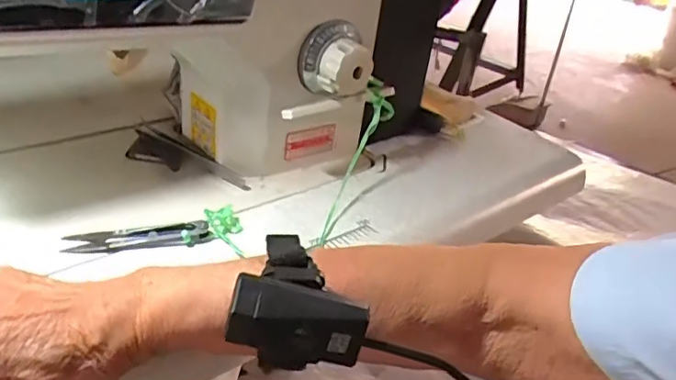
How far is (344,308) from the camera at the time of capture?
289 millimetres

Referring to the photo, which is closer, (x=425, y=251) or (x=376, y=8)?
(x=425, y=251)

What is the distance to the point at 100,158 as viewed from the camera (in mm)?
500

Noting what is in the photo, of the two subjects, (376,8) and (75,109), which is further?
(75,109)

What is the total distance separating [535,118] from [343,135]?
3.944 feet

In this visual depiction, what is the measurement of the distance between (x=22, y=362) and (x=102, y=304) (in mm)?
45

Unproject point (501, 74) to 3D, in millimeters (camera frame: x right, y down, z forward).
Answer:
(396, -280, 1385)

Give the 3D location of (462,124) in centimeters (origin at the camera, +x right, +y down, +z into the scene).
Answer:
(13.1, -6.9, 59.9)

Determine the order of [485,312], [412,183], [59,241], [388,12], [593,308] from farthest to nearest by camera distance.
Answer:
[388,12]
[412,183]
[59,241]
[485,312]
[593,308]

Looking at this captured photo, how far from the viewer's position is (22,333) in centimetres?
27.2

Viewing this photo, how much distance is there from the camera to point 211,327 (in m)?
0.309

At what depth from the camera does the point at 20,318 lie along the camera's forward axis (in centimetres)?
27.5

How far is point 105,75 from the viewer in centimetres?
55.3

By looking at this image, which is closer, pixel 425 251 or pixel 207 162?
pixel 425 251

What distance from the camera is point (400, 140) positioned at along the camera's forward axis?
0.549 m

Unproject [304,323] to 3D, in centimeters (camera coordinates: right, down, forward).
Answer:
(-1.6, 6.4, 27.5)

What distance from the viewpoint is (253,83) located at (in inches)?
17.69

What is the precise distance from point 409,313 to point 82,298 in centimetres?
17.6

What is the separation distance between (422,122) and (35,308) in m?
0.391

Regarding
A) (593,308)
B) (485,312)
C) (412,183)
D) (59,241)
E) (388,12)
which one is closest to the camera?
(593,308)

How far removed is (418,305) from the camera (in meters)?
0.317

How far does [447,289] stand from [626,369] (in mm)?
97

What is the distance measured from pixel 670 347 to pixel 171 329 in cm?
23.6
